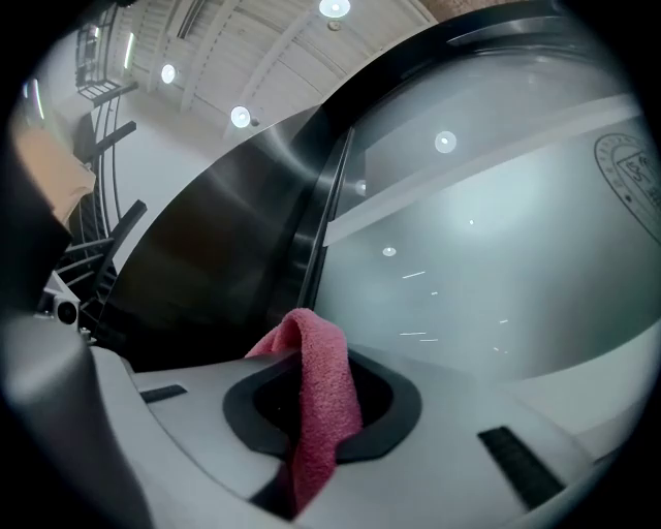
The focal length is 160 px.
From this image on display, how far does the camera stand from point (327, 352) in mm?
79

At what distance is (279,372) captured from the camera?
0.212ft

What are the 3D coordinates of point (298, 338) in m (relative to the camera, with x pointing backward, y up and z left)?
(-0.100, -0.052, 0.021)

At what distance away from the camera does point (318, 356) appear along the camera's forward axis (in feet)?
0.254

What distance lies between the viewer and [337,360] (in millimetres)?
76

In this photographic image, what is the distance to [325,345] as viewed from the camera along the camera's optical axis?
82 millimetres

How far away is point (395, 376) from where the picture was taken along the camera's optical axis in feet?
0.204

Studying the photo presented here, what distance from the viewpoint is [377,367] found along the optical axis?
2.71 inches

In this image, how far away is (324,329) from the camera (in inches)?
3.61

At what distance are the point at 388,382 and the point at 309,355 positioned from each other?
0.142 ft

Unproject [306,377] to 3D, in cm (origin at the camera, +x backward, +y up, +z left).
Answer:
(-7.2, -6.1, 1.2)

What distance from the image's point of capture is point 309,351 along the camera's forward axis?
8.0 cm

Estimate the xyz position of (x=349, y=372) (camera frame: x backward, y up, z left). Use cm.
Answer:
(-7.4, -5.9, -1.1)
